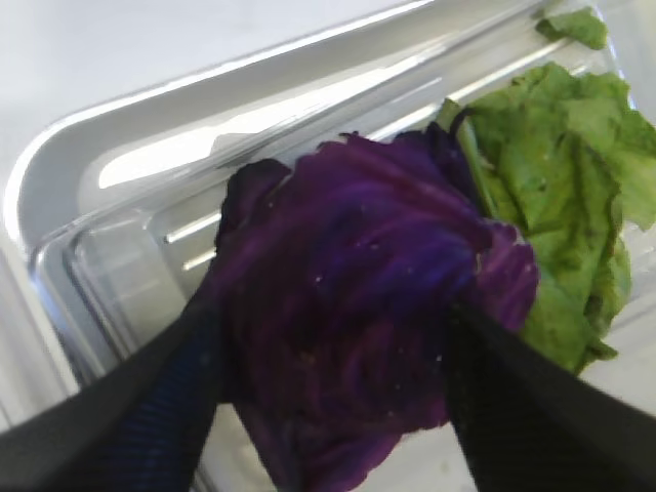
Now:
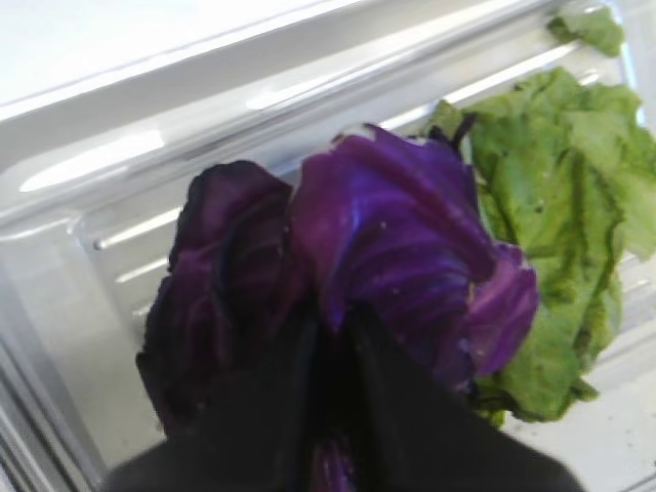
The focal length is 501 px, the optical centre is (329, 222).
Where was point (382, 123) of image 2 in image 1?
[397, 121]
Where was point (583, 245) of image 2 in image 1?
[585, 217]
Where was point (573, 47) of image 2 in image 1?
[561, 44]
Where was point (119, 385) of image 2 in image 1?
hidden
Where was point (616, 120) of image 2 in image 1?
[607, 104]
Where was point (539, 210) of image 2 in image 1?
[542, 189]
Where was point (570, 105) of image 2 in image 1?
[564, 94]
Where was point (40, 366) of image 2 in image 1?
[123, 343]
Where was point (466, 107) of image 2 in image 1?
[470, 102]
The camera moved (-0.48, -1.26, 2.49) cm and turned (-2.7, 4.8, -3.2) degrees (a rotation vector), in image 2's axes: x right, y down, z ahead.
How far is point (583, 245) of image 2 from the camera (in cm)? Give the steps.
In image 1: (585, 217)
Lens distortion: small
Corrected for the turn = (585, 217) rotated by (2.7, -4.8, 3.2) degrees = (535, 207)
Parallax in x = 535 - 583 = -48 px
Pixels from centre = 535 - 329 = 206 px
Depth = (focal length × move right - pixels from centre × move ahead) / parallax = (501 × (-0.48) - 206 × 2.49) / (-48) = (-240.48 - 512.94) / (-48) = -753.42 / (-48) = 15.7 cm
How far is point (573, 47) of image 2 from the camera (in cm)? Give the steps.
In image 1: (561, 44)
Lens distortion: small
Corrected for the turn = (561, 44) rotated by (2.7, -4.8, 3.2) degrees = (525, 36)
Parallax in x = 525 - 573 = -48 px
Pixels from centre = 525 - 329 = 196 px
Depth = (focal length × move right - pixels from centre × move ahead) / parallax = (501 × (-0.48) - 196 × 2.49) / (-48) = (-240.48 - 488.04) / (-48) = -728.52 / (-48) = 15.2 cm
